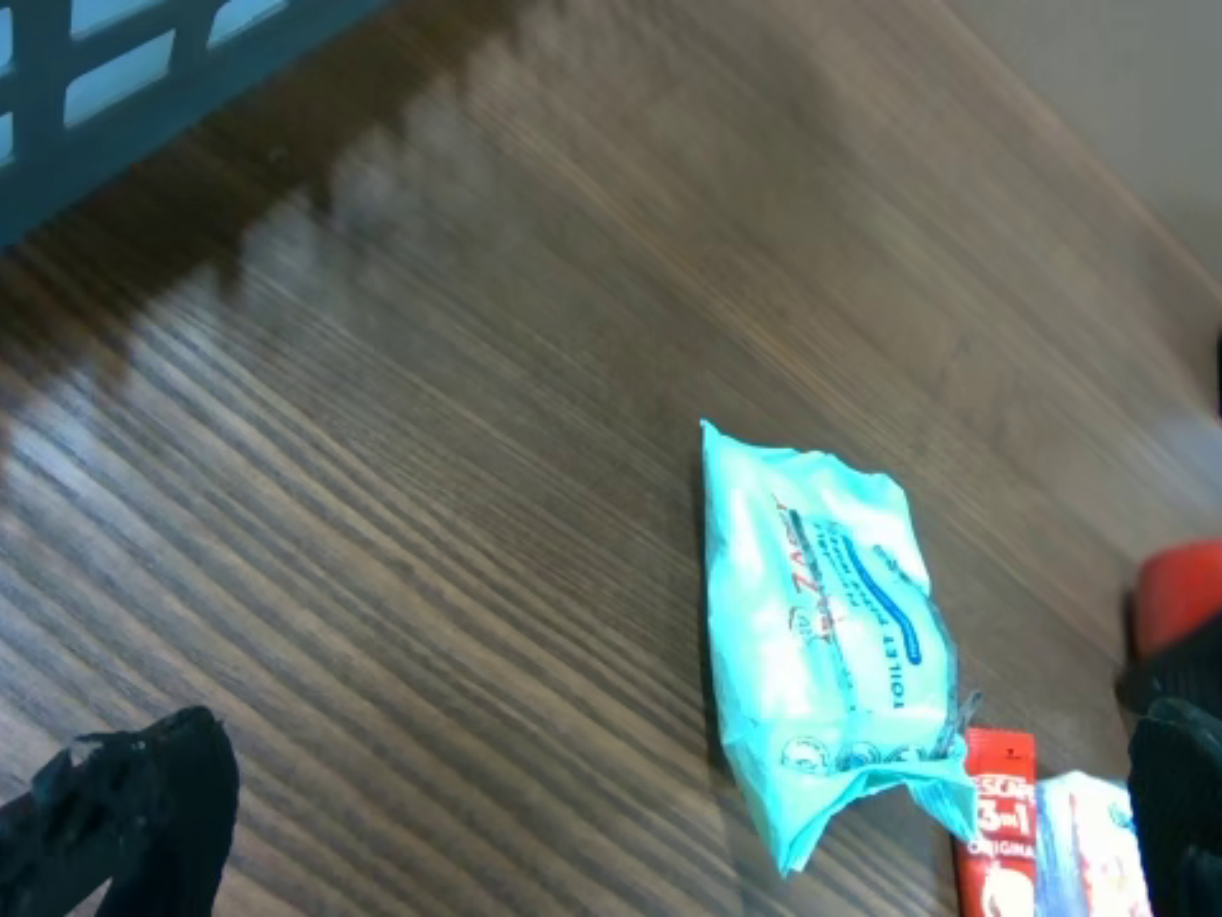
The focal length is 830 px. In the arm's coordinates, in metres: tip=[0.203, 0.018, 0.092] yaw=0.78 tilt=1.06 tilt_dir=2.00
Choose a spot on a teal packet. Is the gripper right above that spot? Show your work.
Teal packet: pixel (843, 717)
Going straight down, the gripper lands at: (430, 824)
Offset right in the picture: about 0.085 m
Offset up in the picture: about 0.025 m
Picture right, in the arm's axes = (cos(yaw), sin(yaw)) = (cos(0.78), sin(0.78)) = (0.711, 0.703)
Picture up, in the arm's axes = (-sin(yaw), cos(yaw)) = (-0.703, 0.711)
Move = offset right * picture right + offset up * picture up = 0.085 * (0.711, 0.703) + 0.025 * (-0.703, 0.711) = (0.043, 0.078) m
New position = tip + move = (0.203, 0.018) + (0.043, 0.078) = (0.246, 0.096) m
Length of the move = sqrt(0.043^2 + 0.078^2) = 0.089 m
Lined up (within 0.02 m)? 0.089 >= 0.02, so no
